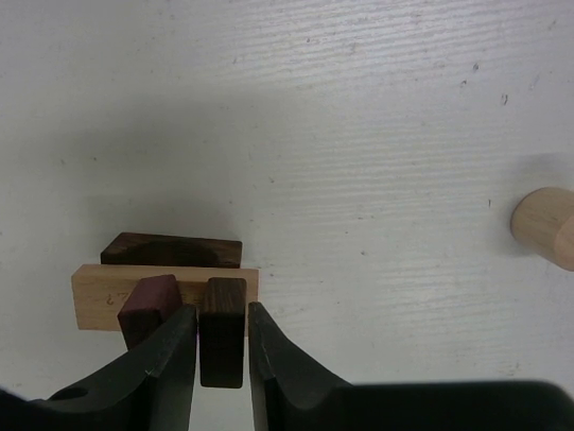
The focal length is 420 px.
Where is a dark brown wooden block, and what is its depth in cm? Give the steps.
Pixel: (224, 308)
Edge pixels: (219, 386), (223, 278)
Size in the image = sqrt((223 - 219)**2 + (386 - 278)**2) = 108 px
Actual size ~ 3.8 cm
Depth = focal length * actual size / size in the image = 420 * 3.8 / 108 = 14.8 cm
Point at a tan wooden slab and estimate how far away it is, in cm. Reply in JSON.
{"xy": [101, 287], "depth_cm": 16.7}
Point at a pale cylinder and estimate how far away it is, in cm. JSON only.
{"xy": [542, 222], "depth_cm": 17.2}
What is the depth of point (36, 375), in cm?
23.8
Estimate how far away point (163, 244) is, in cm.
19.4
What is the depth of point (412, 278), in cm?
20.5
